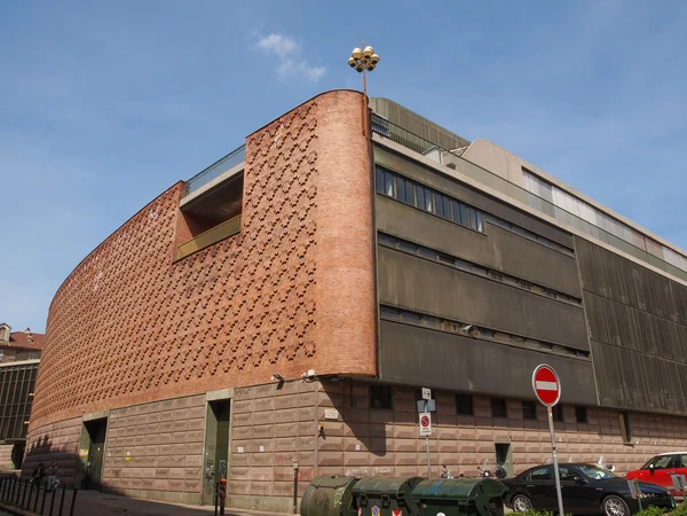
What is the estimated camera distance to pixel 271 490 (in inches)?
744

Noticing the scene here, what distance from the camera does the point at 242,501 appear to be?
19.9 metres

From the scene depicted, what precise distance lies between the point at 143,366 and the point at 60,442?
13166 mm

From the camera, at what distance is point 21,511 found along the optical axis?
17.3 meters

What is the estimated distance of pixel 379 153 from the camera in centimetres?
2245

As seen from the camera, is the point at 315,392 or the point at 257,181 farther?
the point at 257,181

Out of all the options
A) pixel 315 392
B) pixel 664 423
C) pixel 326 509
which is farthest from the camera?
pixel 664 423

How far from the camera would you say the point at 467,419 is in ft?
74.7

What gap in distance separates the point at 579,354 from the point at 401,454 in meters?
14.9

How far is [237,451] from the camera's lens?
2086 cm

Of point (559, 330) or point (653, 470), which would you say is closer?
point (653, 470)

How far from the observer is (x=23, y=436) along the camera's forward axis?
2419 inches

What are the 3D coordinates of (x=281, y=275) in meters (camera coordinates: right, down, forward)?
(-2.44, 0.69, 21.50)

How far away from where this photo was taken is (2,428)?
63750mm

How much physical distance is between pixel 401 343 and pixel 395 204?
5.69 meters

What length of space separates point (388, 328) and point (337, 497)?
8205mm

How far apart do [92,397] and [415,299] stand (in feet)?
76.4

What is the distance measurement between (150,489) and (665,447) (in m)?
31.6

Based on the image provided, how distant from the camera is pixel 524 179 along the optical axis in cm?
3353

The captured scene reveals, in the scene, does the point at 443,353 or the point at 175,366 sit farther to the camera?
the point at 175,366

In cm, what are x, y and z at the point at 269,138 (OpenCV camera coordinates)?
(-328, -531, 2445)

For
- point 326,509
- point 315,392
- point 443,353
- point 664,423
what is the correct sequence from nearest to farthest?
point 326,509
point 315,392
point 443,353
point 664,423

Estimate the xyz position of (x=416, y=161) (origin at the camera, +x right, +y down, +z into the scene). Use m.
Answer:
(3.17, -4.22, 24.05)
